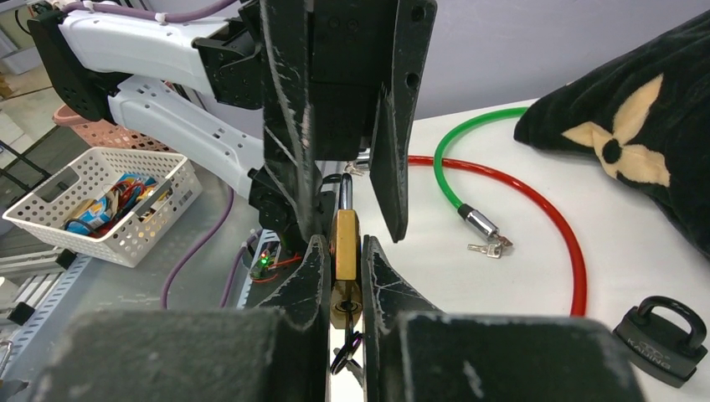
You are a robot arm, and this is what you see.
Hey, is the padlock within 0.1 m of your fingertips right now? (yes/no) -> no
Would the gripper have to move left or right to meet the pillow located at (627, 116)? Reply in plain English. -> For alignment with the pillow, the direction of travel is right.
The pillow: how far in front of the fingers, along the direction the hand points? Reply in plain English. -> Moving straight along its axis, the tool tip reaches the level of the pillow after 0.259 m.
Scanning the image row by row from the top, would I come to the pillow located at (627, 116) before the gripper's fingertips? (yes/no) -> Yes.
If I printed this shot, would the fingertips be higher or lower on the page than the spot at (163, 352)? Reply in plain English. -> The fingertips are higher in the shot.
